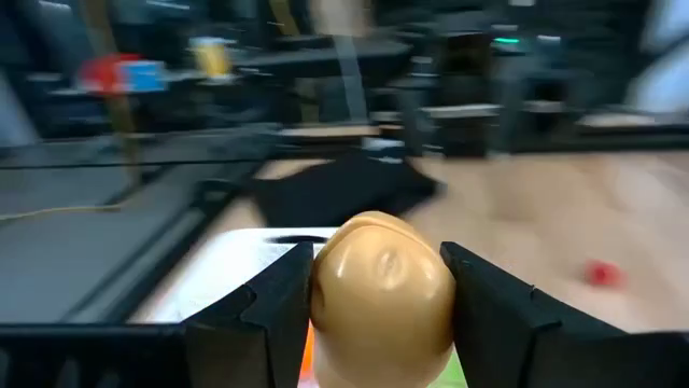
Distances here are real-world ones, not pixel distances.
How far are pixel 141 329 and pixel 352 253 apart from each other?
58 millimetres

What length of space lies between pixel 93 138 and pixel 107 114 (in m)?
0.387

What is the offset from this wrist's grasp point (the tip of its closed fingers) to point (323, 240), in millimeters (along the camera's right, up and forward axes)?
(-32, -20, 206)

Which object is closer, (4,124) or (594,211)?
(594,211)

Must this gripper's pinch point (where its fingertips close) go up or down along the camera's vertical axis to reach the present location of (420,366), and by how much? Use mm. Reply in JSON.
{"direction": "down", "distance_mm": 23}

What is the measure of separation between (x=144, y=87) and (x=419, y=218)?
2054 millimetres

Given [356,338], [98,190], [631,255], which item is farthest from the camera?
[98,190]

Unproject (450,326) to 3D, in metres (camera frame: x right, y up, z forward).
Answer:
(0.026, -0.033, 0.088)

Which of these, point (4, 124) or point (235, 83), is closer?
point (235, 83)

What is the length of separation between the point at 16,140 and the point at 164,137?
5.227 feet

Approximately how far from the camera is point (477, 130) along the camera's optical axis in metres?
0.365

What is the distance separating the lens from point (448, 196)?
504mm

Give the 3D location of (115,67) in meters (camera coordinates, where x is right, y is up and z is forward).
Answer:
(-1.319, 0.739, 1.961)

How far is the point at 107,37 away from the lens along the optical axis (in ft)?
10.138

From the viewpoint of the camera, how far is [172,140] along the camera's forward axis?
3652mm

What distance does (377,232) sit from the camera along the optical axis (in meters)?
0.091

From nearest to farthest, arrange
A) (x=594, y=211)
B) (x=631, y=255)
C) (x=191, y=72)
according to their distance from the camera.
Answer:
(x=631, y=255), (x=594, y=211), (x=191, y=72)

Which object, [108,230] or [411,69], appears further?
[108,230]

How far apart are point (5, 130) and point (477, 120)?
5079 mm

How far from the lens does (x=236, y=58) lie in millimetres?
2090

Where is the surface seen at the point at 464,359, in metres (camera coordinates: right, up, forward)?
(0.029, -0.040, 0.086)

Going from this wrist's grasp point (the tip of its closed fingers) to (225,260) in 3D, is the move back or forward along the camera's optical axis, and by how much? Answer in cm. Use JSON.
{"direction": "forward", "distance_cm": 21.0}

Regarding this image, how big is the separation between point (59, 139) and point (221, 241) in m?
4.642

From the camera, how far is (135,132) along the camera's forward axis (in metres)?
3.800

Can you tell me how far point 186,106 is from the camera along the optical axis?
3.507 m

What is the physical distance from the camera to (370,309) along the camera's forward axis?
0.270 feet

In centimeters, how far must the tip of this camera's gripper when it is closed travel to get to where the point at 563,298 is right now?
29.7
